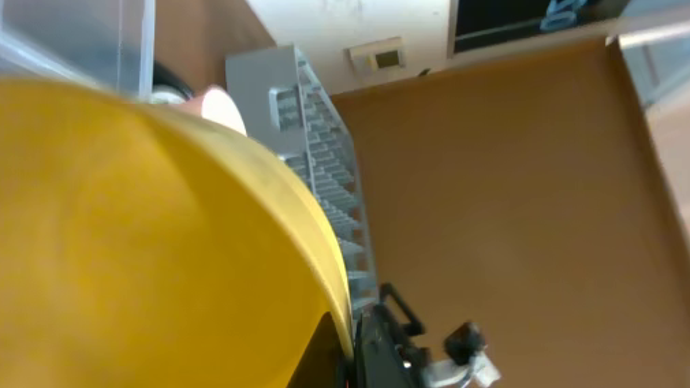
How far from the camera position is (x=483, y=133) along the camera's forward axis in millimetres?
1125

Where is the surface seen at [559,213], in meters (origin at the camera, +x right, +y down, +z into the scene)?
(0.514, 0.047, 1.049)

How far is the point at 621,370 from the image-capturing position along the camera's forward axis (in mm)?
968

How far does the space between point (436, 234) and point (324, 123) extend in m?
0.40

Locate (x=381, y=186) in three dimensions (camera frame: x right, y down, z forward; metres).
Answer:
(0.094, -0.020, 1.129)

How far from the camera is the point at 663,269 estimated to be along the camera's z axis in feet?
3.25

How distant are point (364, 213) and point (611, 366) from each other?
2.114 ft

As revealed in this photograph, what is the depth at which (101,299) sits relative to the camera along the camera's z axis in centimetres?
13.6

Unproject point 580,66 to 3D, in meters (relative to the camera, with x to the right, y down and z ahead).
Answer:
(0.614, -0.334, 1.126)

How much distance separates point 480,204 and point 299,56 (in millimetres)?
624

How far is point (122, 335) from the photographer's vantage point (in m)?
0.14

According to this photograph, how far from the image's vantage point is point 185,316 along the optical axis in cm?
14.1

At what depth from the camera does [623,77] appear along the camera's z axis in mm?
1097

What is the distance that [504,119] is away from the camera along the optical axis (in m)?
1.12

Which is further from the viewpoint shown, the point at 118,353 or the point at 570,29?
the point at 570,29

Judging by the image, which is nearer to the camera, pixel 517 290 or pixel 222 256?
pixel 222 256

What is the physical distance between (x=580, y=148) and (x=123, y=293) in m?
1.15

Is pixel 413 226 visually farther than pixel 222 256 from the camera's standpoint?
Yes

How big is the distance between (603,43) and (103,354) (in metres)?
1.33

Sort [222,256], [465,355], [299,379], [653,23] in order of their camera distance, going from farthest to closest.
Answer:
1. [653,23]
2. [465,355]
3. [222,256]
4. [299,379]

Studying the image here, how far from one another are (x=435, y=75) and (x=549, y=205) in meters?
0.45

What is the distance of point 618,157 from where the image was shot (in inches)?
41.66

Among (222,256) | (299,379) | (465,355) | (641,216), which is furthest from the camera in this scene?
(641,216)
